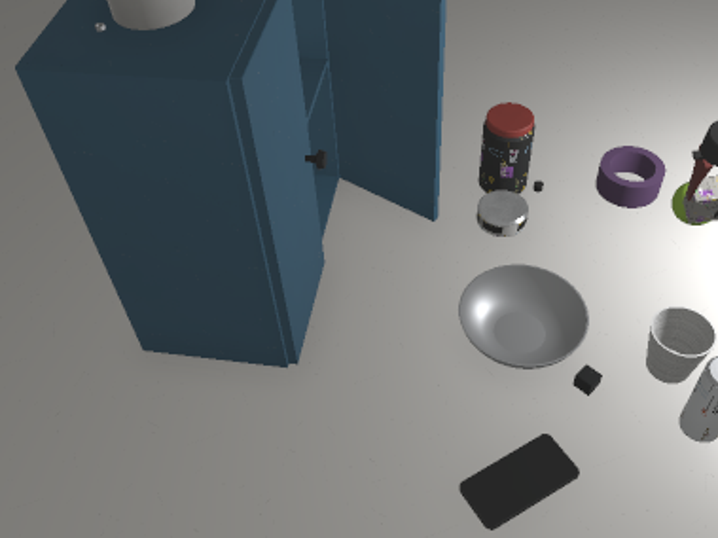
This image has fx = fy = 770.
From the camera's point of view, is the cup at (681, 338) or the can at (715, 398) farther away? The cup is further away.
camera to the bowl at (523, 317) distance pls Its depth is about 118.2 cm.
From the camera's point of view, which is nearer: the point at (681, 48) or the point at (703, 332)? The closer one is the point at (703, 332).
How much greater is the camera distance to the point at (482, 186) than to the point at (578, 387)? The gap is 26.8 cm.
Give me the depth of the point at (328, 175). 140.3 cm from the camera.
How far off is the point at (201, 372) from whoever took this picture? That's 114.9 cm.
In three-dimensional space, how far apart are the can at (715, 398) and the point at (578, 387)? I get 18.9 cm.
